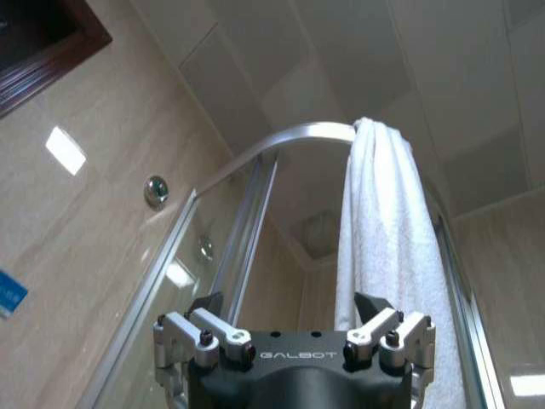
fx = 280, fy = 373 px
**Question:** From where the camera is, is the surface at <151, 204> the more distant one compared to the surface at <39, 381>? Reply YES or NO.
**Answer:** YES

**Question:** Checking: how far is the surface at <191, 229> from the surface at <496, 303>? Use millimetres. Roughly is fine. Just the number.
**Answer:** 1236

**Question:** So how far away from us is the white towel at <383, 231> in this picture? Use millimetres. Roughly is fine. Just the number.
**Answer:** 546

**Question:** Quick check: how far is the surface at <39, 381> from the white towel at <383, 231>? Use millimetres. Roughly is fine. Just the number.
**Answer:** 851

